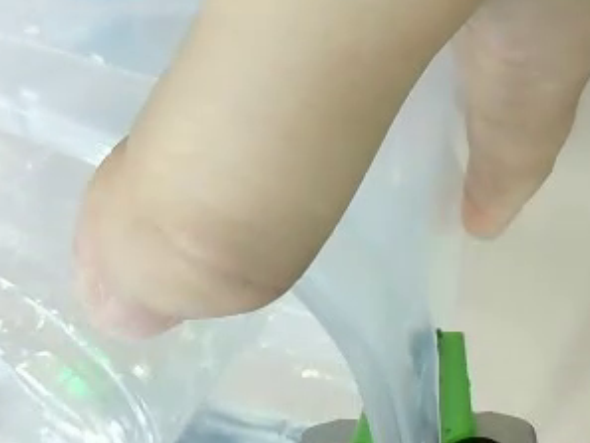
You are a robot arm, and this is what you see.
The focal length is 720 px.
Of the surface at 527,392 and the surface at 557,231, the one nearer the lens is the surface at 557,231.
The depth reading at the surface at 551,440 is 55.2 centimetres.
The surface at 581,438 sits 53.6 centimetres from the camera.
